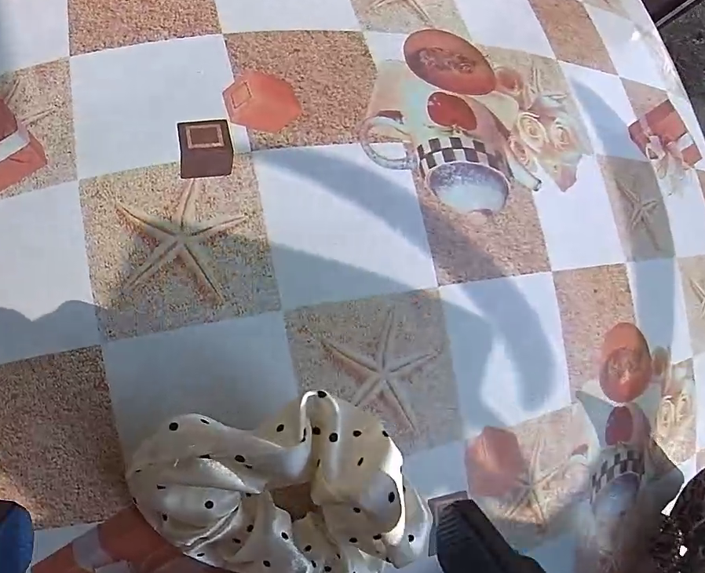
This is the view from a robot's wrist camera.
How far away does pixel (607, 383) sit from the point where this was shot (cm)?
Looks like 22.5 centimetres.

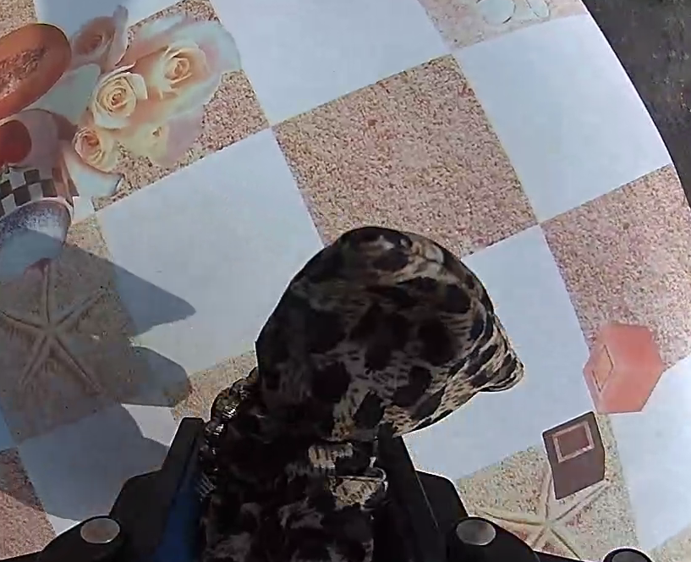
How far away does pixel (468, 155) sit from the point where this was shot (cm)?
Looks like 16.2 centimetres.

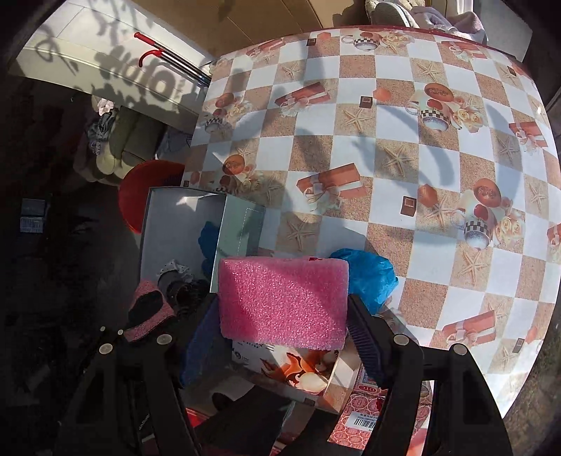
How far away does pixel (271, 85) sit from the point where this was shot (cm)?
Looks like 35.0 centimetres.

